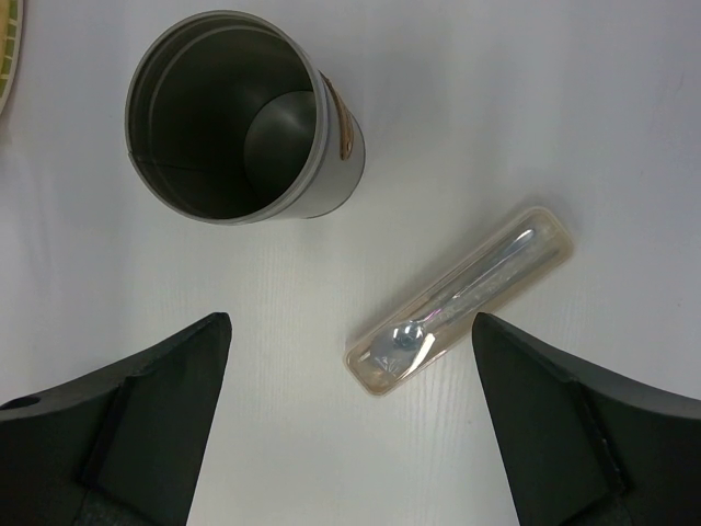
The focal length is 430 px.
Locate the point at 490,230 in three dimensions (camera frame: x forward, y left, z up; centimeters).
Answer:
(34.6, -10.9, 3.0)

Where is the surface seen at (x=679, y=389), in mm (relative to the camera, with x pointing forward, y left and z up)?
(338, -259, -97)

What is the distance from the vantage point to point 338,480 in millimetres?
398

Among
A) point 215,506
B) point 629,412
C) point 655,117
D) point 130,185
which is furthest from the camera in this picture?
point 215,506

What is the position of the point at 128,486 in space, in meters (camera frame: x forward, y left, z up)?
(0.083, 0.044, -0.043)

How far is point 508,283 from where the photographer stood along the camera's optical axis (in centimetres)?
34.1

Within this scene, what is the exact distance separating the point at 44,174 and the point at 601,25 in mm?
498

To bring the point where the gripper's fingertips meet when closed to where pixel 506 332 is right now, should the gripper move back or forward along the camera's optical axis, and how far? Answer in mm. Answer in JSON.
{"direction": "back", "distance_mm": 29}

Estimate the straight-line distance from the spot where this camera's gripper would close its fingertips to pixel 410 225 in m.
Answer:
0.22

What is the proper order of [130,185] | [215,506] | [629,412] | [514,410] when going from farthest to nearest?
[215,506] > [130,185] > [514,410] > [629,412]

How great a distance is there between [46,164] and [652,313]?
0.55 metres

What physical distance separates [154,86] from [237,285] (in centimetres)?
19.4

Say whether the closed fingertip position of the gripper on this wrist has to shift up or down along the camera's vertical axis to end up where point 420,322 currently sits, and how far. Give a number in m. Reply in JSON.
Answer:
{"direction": "down", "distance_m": 0.025}

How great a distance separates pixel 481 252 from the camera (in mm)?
343

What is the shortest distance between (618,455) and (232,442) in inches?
15.85

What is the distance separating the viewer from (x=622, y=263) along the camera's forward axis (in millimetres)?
333

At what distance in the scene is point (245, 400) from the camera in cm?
40.3

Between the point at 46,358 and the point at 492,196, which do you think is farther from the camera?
the point at 46,358

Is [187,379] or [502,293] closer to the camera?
[187,379]

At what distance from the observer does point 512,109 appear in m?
0.33

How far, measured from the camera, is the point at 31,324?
0.43m

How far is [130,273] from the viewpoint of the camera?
0.41m

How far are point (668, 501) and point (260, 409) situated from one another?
37.9 centimetres

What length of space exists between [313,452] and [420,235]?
0.22 m

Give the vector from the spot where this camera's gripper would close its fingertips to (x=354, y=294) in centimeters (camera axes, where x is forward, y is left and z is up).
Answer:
(22.3, -0.1, -0.4)

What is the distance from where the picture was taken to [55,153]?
1.320 feet
